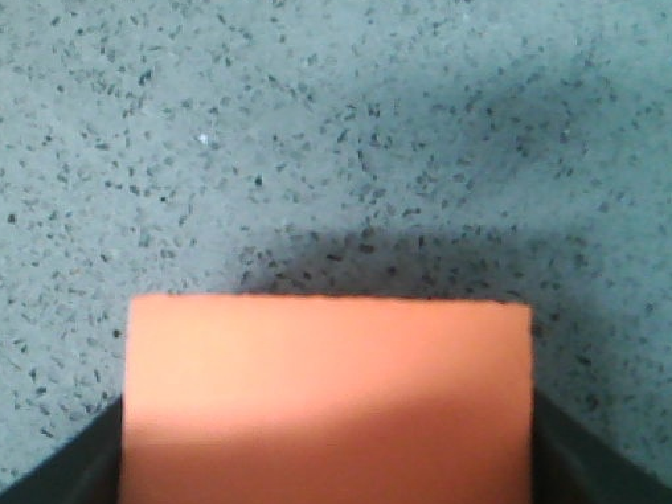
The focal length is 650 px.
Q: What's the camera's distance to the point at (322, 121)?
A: 165 millimetres, roughly.
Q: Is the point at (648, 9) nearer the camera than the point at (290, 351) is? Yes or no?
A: no
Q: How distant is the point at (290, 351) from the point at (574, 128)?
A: 109 millimetres or so.
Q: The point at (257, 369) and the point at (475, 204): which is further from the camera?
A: The point at (475, 204) is the farther one.
